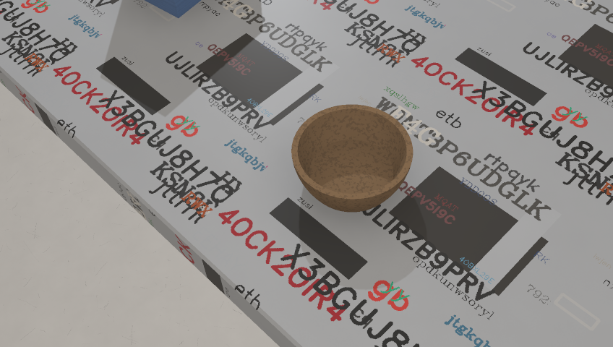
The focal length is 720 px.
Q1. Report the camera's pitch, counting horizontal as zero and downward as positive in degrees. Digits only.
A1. 53

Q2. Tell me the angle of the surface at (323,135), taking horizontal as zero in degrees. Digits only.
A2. 69

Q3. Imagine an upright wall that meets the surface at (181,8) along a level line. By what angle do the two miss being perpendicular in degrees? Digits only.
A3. 90

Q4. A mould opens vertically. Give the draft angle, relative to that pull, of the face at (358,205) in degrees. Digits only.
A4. 16

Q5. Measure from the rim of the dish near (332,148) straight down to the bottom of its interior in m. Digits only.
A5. 0.024

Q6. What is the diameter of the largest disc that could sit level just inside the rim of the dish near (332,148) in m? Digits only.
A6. 0.071

